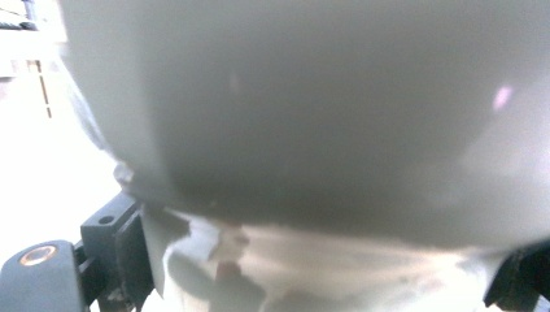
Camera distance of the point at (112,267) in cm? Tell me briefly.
7cm or so.
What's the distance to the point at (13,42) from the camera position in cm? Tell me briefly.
Depth: 120cm.
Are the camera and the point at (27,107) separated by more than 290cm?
no
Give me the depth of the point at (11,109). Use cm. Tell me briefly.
The camera is 124cm from the point at (11,109).
